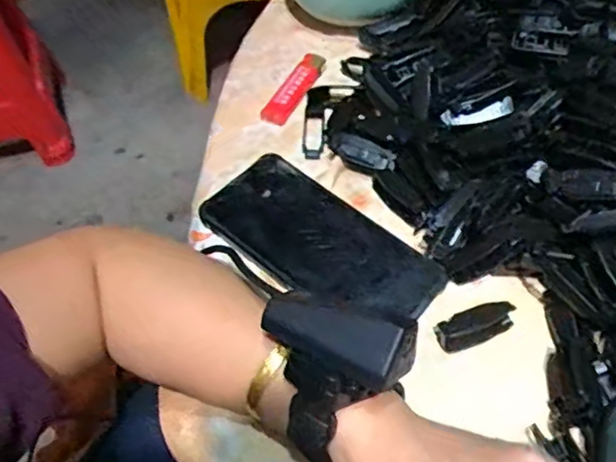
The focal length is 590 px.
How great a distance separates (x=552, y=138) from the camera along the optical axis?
1.267ft

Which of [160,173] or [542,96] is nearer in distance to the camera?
[542,96]

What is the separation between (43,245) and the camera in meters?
0.35

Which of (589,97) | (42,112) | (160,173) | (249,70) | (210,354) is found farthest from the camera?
(160,173)

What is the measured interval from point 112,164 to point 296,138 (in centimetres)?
123.0

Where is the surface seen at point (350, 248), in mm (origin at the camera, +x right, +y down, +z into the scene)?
(29, 12, 394)

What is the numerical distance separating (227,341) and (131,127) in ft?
4.75

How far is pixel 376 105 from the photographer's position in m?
0.46

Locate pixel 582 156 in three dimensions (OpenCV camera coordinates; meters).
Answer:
(0.172, -0.047, 0.367)

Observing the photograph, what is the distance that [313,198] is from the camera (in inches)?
16.48

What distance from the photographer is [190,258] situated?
360mm

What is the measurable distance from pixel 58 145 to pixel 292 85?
3.962 ft

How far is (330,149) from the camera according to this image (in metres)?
0.46

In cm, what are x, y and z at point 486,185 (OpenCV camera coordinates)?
(11.8, -3.0, 38.7)

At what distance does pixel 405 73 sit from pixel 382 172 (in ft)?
0.29

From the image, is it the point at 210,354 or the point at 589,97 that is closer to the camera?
the point at 210,354

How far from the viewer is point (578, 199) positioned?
35.6 cm

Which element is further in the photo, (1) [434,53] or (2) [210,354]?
(1) [434,53]

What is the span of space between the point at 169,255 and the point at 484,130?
227 millimetres

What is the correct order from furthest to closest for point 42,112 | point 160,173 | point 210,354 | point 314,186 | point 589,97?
point 160,173
point 42,112
point 314,186
point 589,97
point 210,354

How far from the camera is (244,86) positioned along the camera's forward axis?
1.647ft

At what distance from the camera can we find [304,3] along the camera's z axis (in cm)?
52.5

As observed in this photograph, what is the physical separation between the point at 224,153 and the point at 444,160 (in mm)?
166
